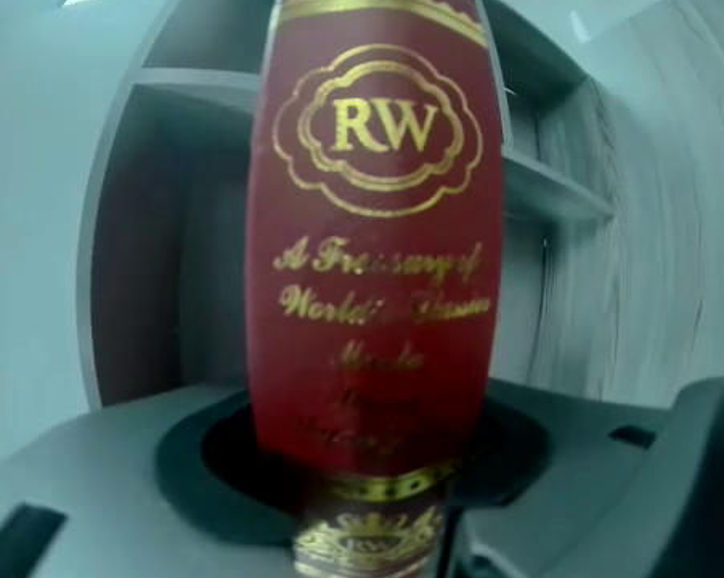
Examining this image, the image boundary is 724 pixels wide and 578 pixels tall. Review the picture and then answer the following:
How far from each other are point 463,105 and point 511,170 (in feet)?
0.608

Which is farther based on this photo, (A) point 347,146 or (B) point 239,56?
(B) point 239,56

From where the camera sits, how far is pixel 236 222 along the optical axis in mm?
219

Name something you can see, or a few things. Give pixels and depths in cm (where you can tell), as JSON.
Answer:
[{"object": "shelf", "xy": [127, 257]}, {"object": "book", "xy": [384, 209], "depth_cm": 4.6}]

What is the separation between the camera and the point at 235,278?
22.6 centimetres

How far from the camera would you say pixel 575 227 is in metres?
0.313

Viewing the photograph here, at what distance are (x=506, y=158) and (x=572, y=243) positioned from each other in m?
0.286

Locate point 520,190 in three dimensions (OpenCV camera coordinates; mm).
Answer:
(177, -104, 225)

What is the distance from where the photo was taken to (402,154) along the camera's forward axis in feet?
0.144

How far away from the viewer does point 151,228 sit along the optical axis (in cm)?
14.5

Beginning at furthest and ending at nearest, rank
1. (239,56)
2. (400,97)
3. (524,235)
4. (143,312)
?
1. (524,235)
2. (239,56)
3. (143,312)
4. (400,97)

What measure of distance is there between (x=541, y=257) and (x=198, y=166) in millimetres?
527

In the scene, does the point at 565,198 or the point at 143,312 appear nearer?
the point at 143,312

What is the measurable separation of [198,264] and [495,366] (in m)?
0.433

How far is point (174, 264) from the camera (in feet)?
0.628

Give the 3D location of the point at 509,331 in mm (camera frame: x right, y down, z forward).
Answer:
(242, 76, 368)

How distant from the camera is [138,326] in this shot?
5.51 inches

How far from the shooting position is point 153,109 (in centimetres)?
10.0
